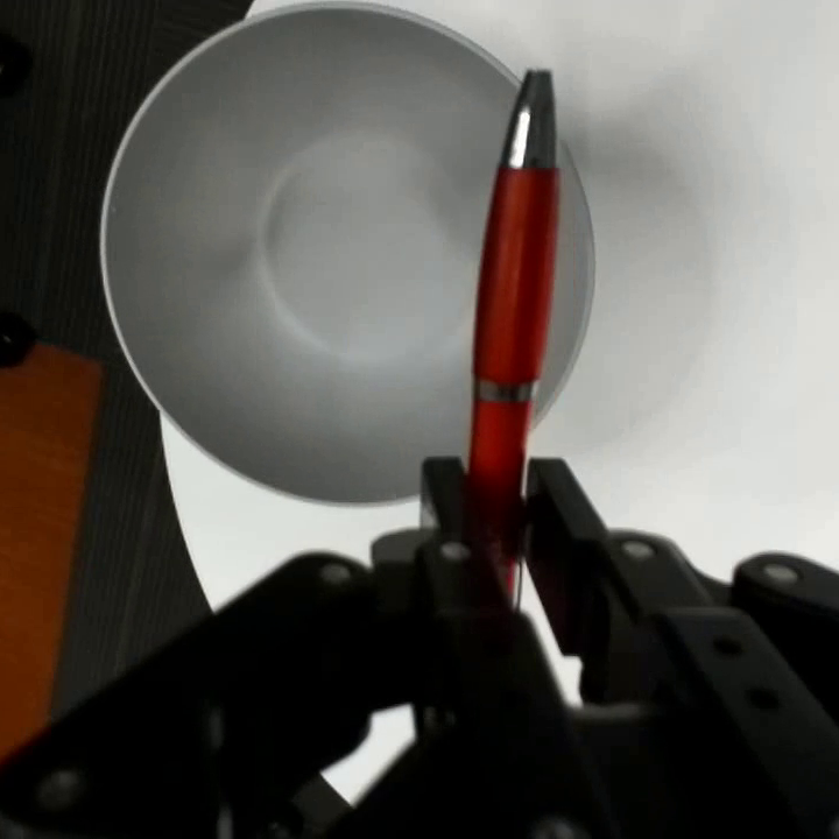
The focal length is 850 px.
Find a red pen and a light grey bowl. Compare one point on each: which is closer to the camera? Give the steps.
Red pen: at (514, 293), depth ~ 14.7 cm
Light grey bowl: at (297, 199), depth ~ 35.0 cm
Depths: 14.7 < 35.0
Closer: red pen
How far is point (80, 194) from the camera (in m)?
1.120
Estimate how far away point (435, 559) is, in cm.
12.5
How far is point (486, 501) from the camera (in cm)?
15.7
